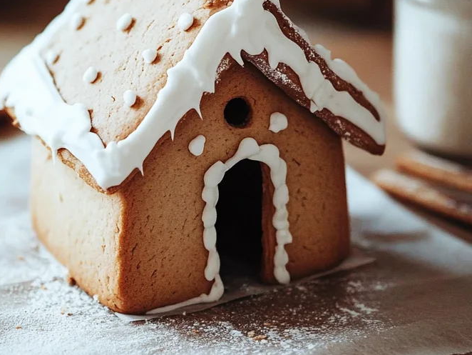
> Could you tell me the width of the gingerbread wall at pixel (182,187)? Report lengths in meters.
0.077 metres wide.
